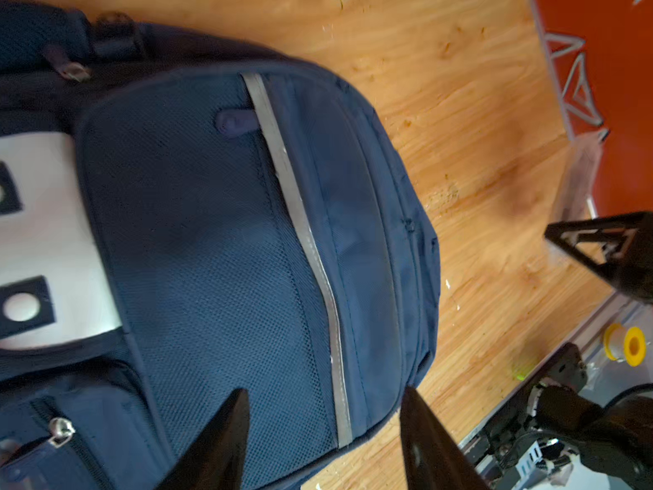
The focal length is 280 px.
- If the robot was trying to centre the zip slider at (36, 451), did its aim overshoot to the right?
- yes
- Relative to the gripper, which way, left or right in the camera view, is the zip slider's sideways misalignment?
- left
